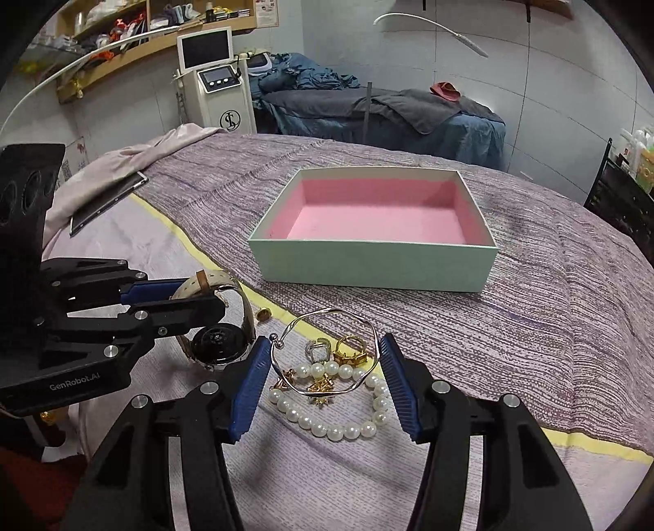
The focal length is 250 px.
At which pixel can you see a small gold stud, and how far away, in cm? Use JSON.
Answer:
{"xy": [264, 313], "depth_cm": 19.8}

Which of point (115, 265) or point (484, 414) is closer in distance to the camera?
point (484, 414)

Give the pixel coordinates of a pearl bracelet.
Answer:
(335,423)

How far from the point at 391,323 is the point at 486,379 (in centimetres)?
8.3

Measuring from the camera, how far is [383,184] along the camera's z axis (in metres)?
0.28

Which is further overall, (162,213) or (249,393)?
(162,213)

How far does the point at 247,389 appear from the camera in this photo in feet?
0.27

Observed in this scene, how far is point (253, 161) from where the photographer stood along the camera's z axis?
449mm

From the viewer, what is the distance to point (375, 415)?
13.1cm

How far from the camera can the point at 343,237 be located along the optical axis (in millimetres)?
265

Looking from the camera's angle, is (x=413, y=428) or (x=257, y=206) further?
(x=257, y=206)

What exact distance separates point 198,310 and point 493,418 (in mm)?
141

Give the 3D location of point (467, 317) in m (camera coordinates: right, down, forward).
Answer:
(0.110, 0.033, 0.172)

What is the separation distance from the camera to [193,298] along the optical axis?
0.12m

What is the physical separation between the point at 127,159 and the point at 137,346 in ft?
2.52

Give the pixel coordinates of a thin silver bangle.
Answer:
(327, 351)

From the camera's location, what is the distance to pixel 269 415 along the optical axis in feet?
0.45

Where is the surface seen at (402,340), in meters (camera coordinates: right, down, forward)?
(0.054, 0.047, 0.170)

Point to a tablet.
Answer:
(106,202)

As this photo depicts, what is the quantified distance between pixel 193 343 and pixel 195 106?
1527 millimetres

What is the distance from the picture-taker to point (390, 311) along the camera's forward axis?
0.19 m
